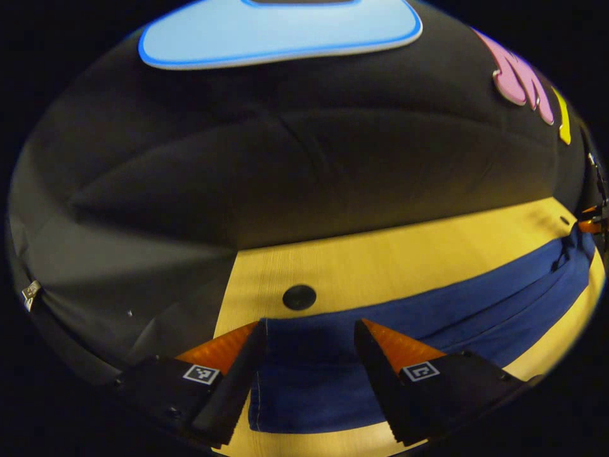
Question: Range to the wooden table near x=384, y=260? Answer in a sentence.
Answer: Looking through the camera, the wooden table near x=384, y=260 is about 0.336 meters away.

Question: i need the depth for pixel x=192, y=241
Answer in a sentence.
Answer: Pixel x=192, y=241 appears at a camera distance of 0.343 meters.

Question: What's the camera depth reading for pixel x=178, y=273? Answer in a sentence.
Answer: The camera sees pixel x=178, y=273 at a depth of 0.367 meters.

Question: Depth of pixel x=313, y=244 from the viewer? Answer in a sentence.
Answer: The camera's distance to pixel x=313, y=244 comes out to 0.405 meters.

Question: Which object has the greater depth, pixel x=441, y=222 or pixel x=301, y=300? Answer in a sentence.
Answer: Depth comparison of pixel x=441, y=222 and pixel x=301, y=300: the farther is pixel x=441, y=222.

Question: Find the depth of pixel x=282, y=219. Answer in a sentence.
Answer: The camera's distance to pixel x=282, y=219 comes out to 0.320 meters.

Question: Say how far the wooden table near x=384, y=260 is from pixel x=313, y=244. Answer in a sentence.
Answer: Pixel x=313, y=244 lies at a distance from the wooden table near x=384, y=260 of about 0.143 meters.

